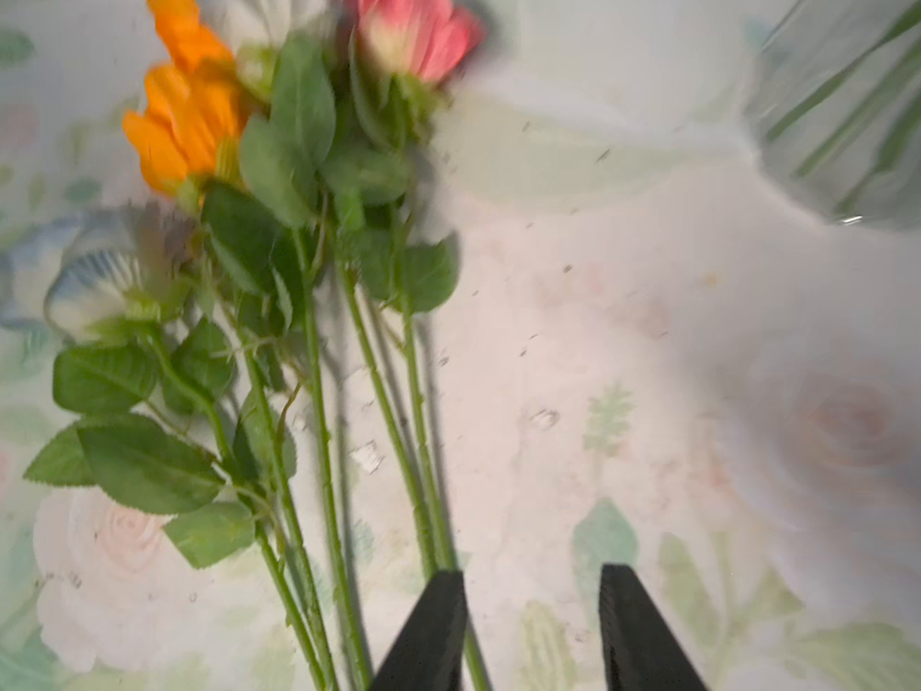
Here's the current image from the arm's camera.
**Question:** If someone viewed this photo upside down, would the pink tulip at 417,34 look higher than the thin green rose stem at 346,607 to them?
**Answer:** No

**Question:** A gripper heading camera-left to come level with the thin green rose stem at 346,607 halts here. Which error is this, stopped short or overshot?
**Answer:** Stopped short

